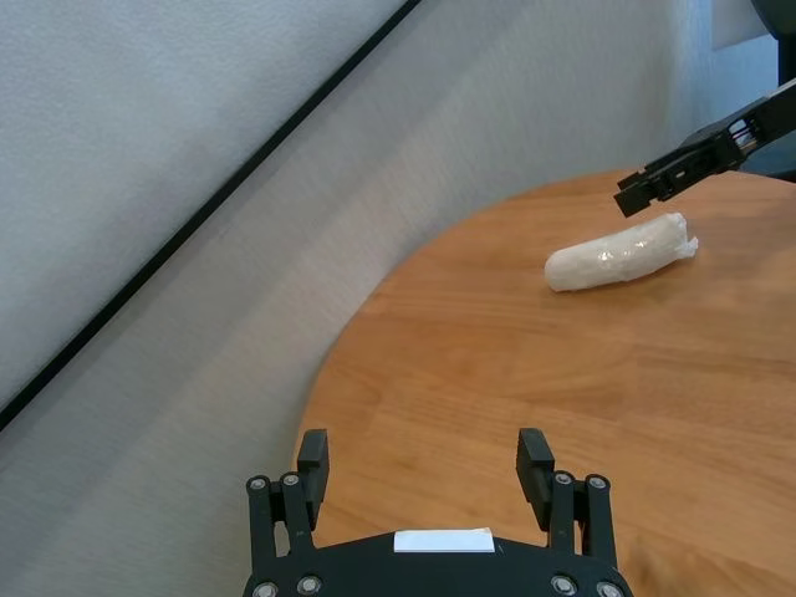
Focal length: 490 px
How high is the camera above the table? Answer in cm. The camera is at 40.7 cm.
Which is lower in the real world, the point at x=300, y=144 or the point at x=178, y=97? The point at x=300, y=144 is lower.
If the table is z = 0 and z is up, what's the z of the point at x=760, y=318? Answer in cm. It's 0.0 cm up.
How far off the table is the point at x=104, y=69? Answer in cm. It's 38.0 cm up.
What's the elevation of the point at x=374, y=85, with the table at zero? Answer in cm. Its height is 19.8 cm.
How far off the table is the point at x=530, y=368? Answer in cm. Its height is 0.0 cm.
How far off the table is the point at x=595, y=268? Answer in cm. Its height is 2.7 cm.
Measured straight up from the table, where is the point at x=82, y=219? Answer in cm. It's 31.4 cm up.
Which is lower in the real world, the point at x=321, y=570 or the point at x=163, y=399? The point at x=163, y=399 is lower.
